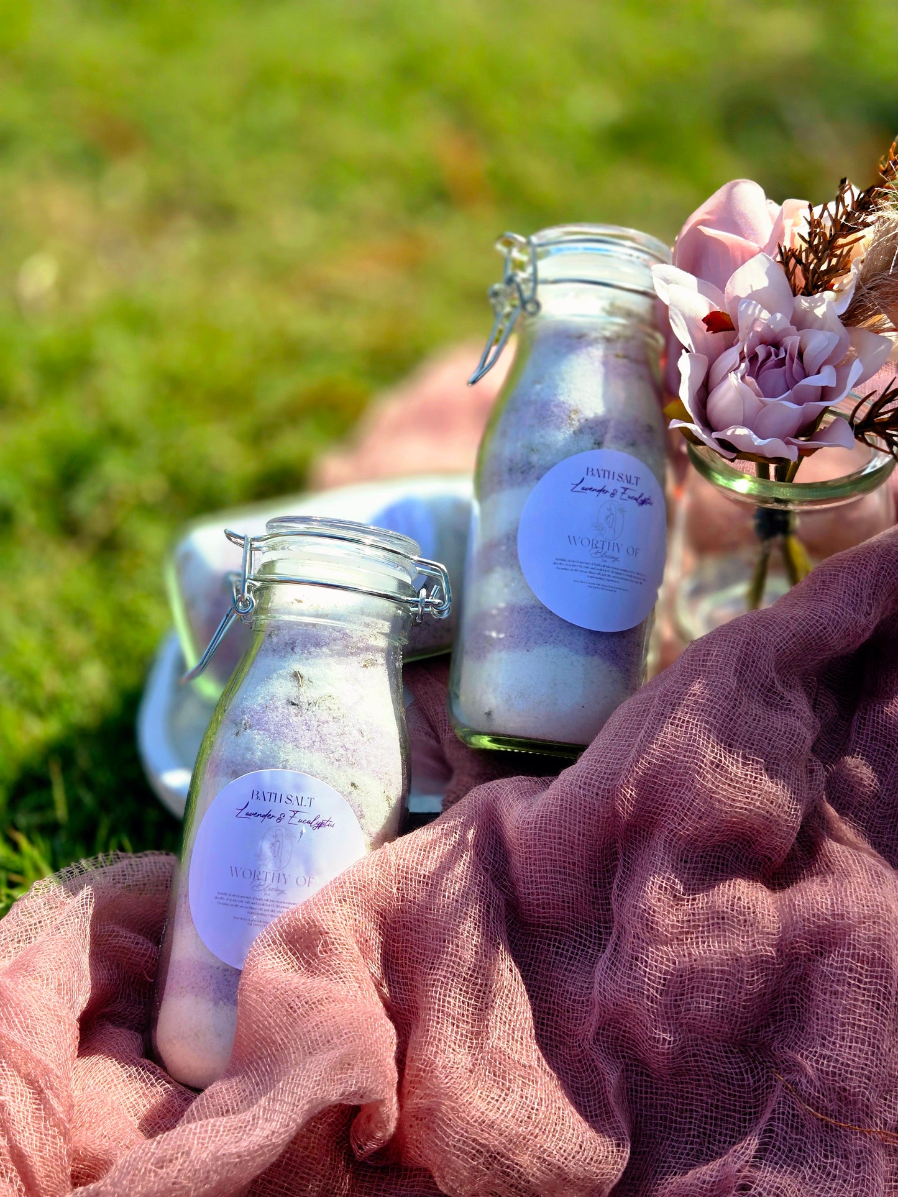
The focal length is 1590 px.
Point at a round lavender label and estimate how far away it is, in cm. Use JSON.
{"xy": [265, 855], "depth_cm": 45.3}
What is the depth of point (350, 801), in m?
0.46
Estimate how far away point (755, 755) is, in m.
0.44
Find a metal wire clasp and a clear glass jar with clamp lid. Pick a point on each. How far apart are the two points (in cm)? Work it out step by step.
Metal wire clasp: at (250, 583), depth ≈ 49.1 cm
Clear glass jar with clamp lid: at (288, 761), depth ≈ 45.7 cm
Gap in the image plane ≈ 5.4 cm
Depth gap = 49.1 - 45.7 = 3.4 cm
Total distance = √(gap in the image plane² + depth gap²) = √(5.4² + 3.4²) = 6.4 cm
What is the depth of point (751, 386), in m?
0.45
